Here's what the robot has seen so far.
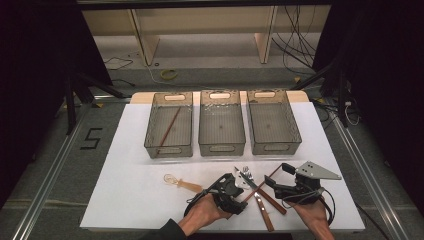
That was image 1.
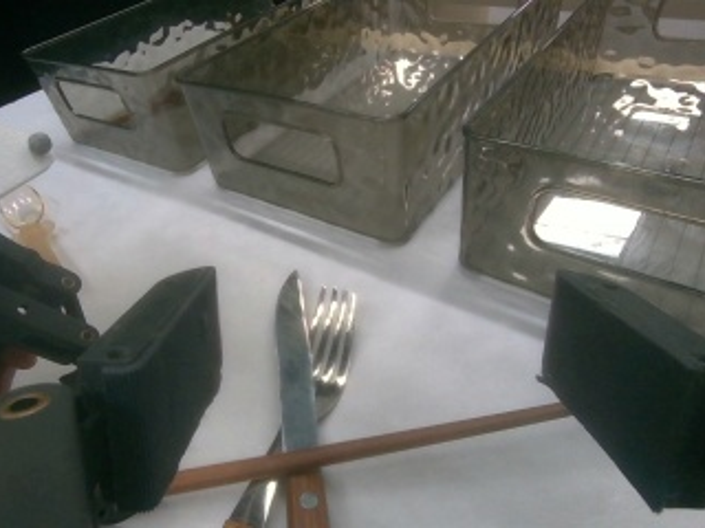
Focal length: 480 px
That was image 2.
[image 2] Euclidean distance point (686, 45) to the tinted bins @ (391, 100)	215 mm
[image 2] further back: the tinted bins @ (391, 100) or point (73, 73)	the tinted bins @ (391, 100)
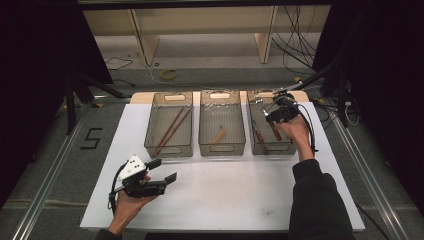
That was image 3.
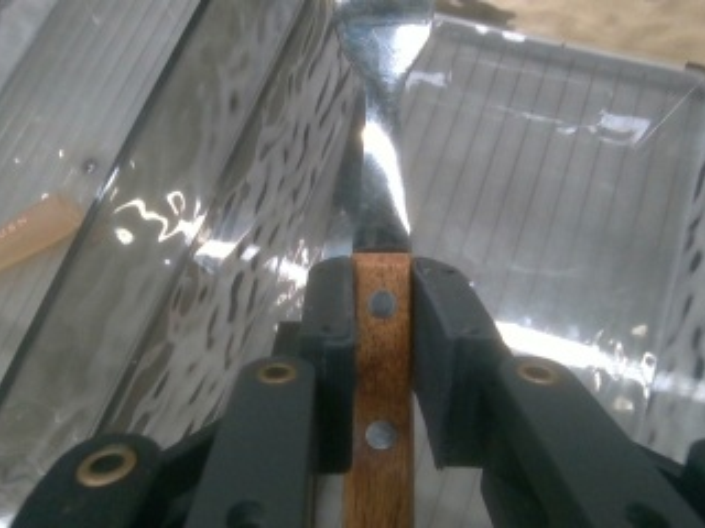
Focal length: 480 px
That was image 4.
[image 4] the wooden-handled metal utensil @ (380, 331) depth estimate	89 mm
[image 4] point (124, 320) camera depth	164 mm
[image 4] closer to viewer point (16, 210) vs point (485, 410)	point (485, 410)
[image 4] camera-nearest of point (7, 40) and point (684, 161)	point (684, 161)
